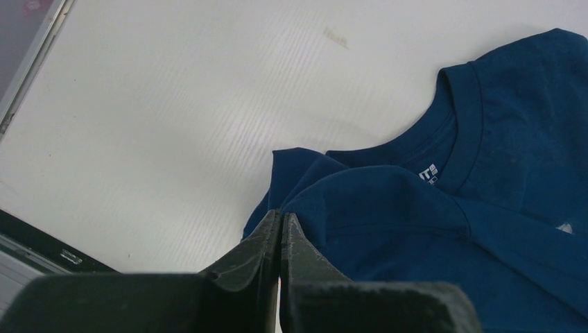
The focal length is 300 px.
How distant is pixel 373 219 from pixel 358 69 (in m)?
0.138

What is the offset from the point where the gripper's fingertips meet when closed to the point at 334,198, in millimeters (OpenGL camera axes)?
(38, 0, -101)

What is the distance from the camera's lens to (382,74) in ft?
0.899

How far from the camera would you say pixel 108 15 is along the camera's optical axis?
0.278 metres

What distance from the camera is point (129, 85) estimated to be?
276mm

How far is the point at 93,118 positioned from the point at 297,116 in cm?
19.1

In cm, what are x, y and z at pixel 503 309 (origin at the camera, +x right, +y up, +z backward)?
(17.9, -12.2, -25.7)

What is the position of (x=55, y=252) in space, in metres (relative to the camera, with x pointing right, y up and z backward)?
(-0.244, -0.083, -0.295)

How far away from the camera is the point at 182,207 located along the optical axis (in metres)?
0.273

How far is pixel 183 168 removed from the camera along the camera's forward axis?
27.4 centimetres

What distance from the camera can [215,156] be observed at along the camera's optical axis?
0.898 ft

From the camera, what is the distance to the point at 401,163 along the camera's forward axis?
0.877 ft

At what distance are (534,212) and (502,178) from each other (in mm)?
47

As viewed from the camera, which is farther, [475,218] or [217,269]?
[475,218]

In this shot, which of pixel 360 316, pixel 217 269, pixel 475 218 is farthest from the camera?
pixel 475 218

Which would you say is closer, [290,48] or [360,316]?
[360,316]

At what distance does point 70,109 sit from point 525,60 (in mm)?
414

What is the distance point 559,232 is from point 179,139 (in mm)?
349

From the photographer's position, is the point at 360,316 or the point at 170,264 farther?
the point at 170,264

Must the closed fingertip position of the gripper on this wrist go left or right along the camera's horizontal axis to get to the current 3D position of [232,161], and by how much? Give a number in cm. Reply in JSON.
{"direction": "left", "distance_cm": 5.3}

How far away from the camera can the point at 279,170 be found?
0.885 feet

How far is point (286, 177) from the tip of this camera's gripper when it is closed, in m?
0.121

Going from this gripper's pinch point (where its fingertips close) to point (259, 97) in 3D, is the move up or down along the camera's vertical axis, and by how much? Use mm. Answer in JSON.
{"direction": "up", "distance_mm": 90}

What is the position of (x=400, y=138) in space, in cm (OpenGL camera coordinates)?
(9.2, 2.8, -27.0)

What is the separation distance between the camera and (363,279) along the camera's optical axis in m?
0.262

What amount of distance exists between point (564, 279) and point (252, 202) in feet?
0.916

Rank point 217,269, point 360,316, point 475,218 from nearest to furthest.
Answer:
1. point 360,316
2. point 217,269
3. point 475,218
